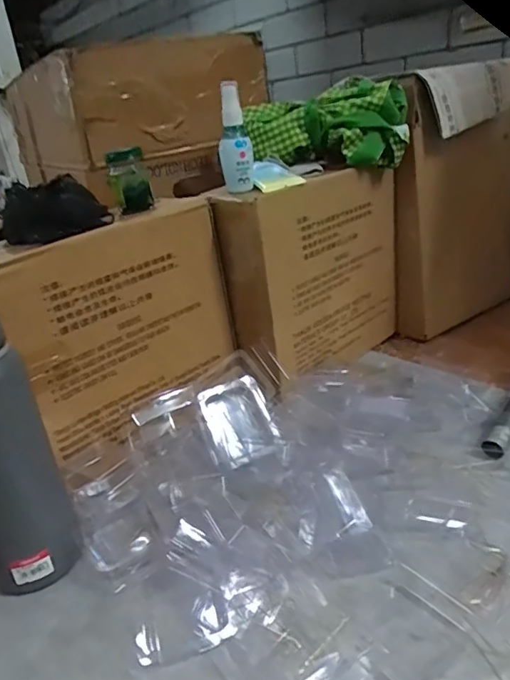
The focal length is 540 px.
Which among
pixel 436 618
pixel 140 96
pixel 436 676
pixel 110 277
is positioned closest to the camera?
pixel 436 676

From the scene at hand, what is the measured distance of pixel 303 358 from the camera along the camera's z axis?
71.7 centimetres

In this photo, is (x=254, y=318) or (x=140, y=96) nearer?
(x=254, y=318)

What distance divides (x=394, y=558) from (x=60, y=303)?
0.386 metres

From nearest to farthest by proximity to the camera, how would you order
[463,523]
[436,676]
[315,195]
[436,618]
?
[436,676] → [436,618] → [463,523] → [315,195]

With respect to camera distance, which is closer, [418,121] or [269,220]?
[269,220]

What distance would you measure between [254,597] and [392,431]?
23.6cm

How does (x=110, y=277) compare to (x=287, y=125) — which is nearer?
(x=110, y=277)

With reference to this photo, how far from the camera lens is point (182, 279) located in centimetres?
62.9

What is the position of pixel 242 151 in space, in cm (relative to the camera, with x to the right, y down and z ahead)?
(-1.4, -22.3, 63.4)

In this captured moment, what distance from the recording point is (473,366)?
2.450ft

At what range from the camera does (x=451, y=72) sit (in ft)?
2.485

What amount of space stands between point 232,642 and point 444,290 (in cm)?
60.9

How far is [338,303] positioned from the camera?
75.2 cm

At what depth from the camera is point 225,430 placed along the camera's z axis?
1.995 ft

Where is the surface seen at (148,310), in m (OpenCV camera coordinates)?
(-0.122, -0.034, 0.611)

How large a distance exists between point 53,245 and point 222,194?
0.236 m

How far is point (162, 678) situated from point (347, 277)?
0.535 metres

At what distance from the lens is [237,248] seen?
2.124 feet

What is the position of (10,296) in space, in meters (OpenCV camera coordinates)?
(-0.220, -0.039, 0.480)

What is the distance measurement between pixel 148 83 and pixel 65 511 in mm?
600

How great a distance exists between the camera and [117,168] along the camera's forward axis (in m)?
0.613

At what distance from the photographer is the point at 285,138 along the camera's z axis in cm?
72.9
